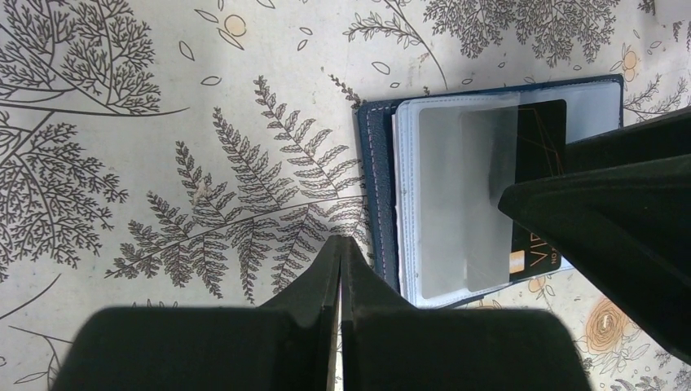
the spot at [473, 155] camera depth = 6.1in
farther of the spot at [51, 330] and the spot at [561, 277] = the spot at [561, 277]
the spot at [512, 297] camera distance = 7.6in
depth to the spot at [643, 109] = 8.1in
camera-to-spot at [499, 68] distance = 6.5in
